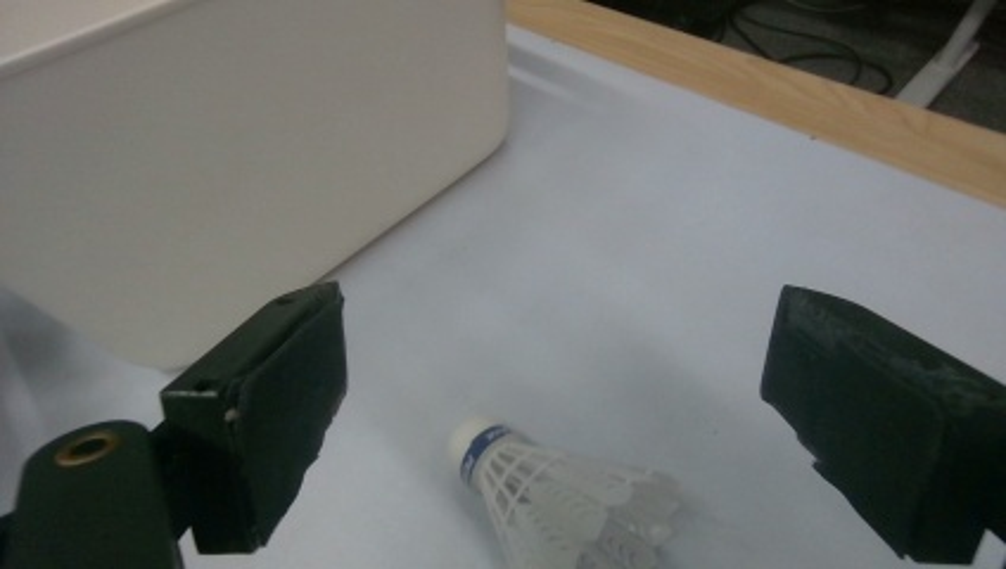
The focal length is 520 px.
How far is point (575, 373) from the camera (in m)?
0.229
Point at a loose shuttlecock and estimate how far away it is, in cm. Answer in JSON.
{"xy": [558, 489], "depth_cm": 15.4}
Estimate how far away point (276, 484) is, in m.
0.070
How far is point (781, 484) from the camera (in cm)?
19.4
